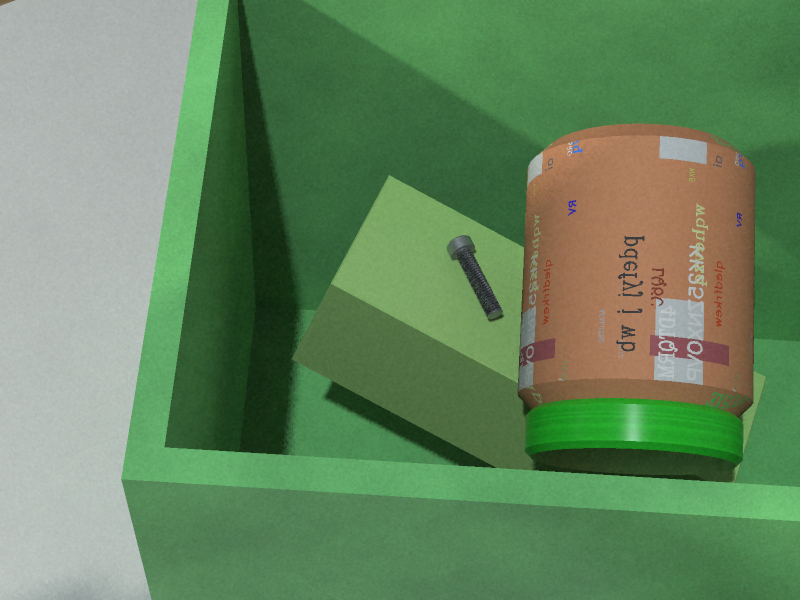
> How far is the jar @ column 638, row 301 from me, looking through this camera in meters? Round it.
Looks like 0.44 metres.
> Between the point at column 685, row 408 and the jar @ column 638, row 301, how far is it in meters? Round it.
roughly 0.03 metres
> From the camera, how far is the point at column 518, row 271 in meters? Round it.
0.53 metres, roughly.
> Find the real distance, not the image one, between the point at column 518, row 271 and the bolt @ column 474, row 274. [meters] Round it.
It's about 0.02 metres.
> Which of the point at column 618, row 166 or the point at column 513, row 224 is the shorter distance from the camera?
The point at column 618, row 166, it seems.
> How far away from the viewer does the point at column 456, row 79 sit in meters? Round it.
Looks like 0.53 metres.
